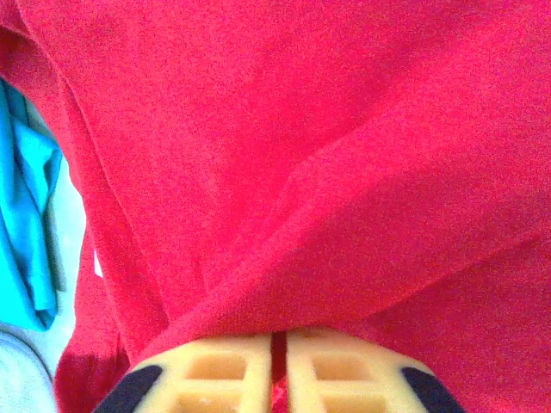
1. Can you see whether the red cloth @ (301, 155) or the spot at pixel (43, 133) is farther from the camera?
That would be the spot at pixel (43, 133).
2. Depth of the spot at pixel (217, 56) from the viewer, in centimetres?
It's 10.2 centimetres away.
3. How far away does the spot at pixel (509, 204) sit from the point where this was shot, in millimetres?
The spot at pixel (509, 204) sits about 80 millimetres away.
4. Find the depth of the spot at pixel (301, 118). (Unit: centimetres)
Its depth is about 9.8 centimetres.
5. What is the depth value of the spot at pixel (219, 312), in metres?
It's 0.075 metres away.
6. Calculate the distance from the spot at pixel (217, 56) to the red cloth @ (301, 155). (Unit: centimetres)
Roughly 4.0 centimetres.
